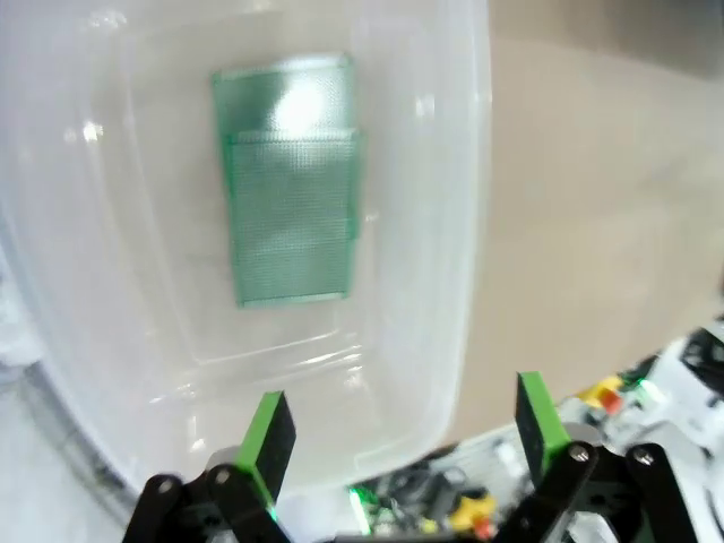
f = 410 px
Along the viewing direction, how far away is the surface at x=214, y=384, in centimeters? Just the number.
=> 30.6
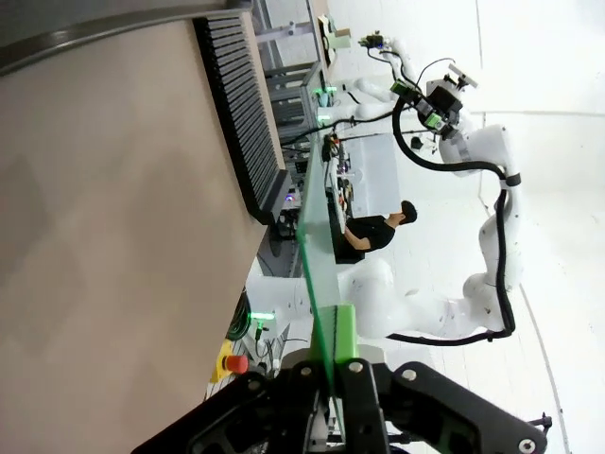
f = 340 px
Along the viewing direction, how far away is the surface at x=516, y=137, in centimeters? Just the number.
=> 385.0
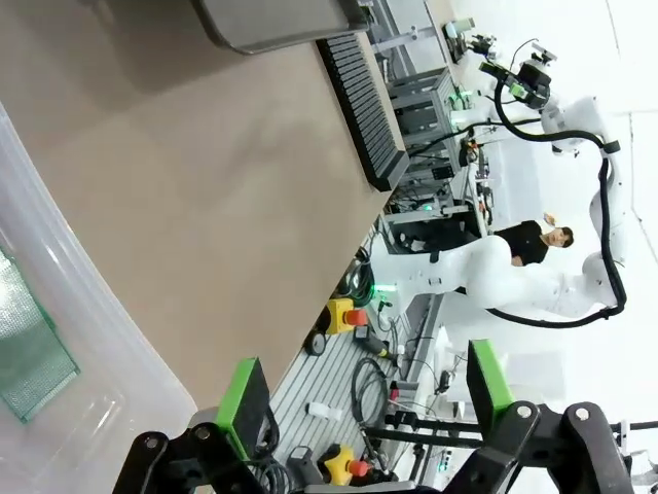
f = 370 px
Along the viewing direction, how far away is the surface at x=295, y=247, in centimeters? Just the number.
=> 58.1
